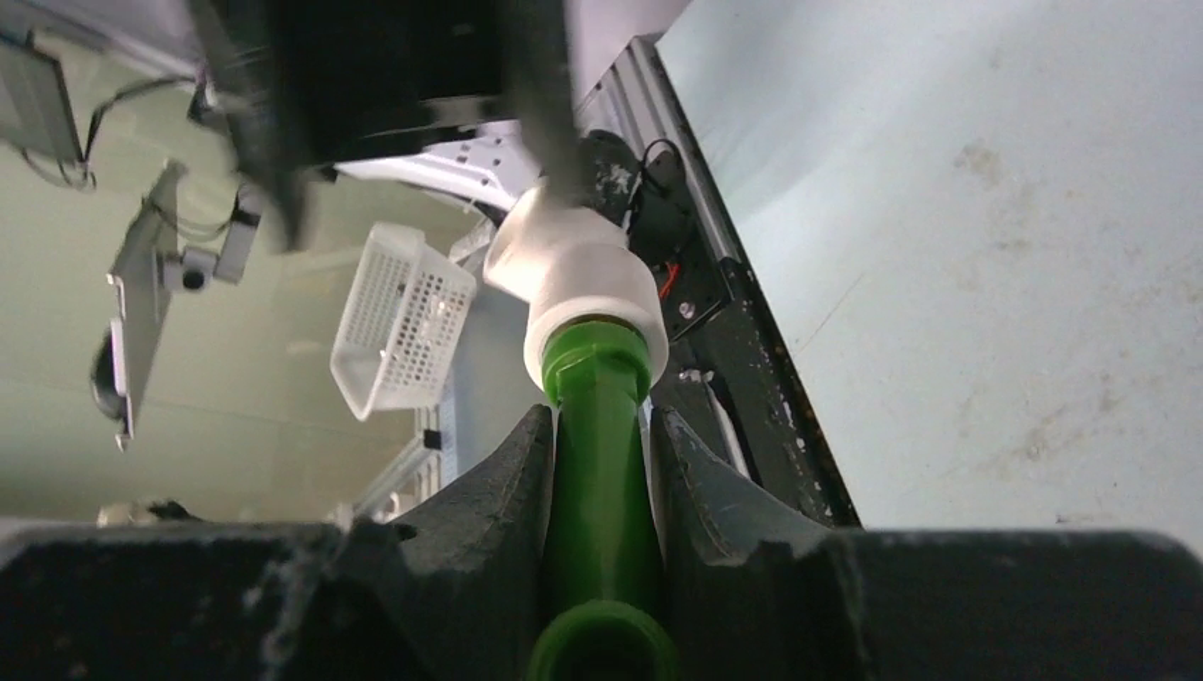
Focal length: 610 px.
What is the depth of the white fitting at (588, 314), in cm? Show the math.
Real size ≈ 3.3 cm
Opposite edges: (528, 317), (660, 312)
Size in pixels = sqrt((660 - 528)^2 + (317 - 312)^2) = 132 px
Depth = focal length * real size / size in pixels = 610 * 3.3 / 132 = 15.2 cm
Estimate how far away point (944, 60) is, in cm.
40.4
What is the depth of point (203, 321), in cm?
132.8
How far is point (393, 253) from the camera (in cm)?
107.2
